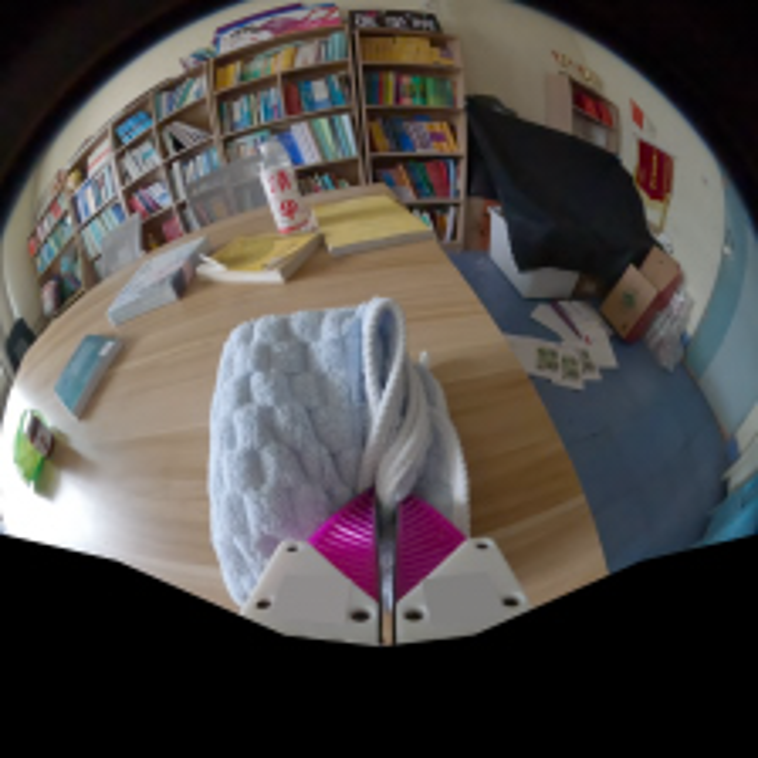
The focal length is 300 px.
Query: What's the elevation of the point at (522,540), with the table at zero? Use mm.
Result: 0mm.
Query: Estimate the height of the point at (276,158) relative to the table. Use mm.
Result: 177mm.
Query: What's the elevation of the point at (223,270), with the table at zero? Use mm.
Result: 22mm.
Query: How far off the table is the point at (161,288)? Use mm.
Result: 35mm.
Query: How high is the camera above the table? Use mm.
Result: 217mm.
